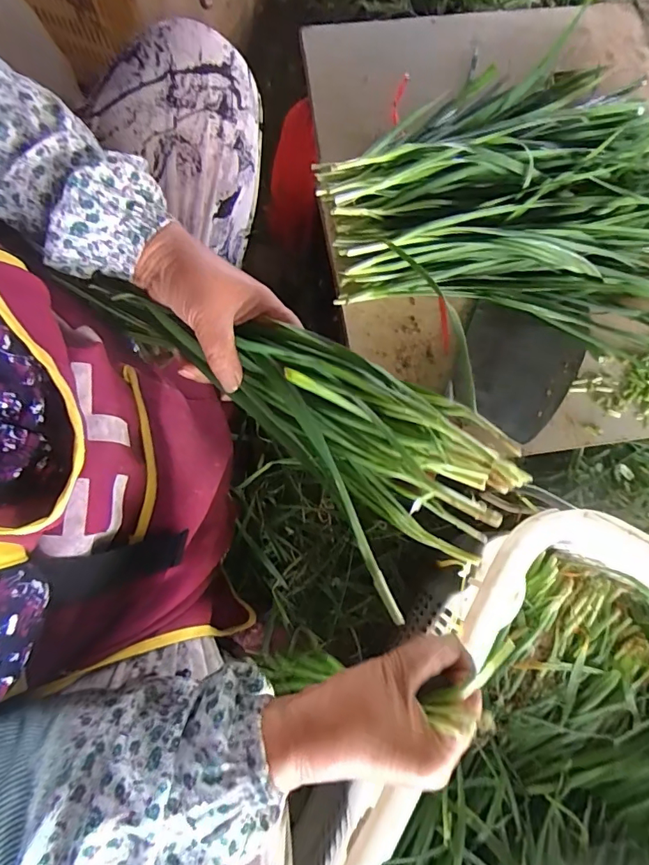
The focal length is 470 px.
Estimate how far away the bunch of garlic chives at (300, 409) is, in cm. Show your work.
Opposite edges: (53, 273), (401, 624)
True span ≈ 35.8 cm
Apparent span = √((401 - 53)² + (624 - 273)²) = 494 px
Depth = focal length × true span / apparent span = 470 × 35.8 / 494 = 34.1 cm
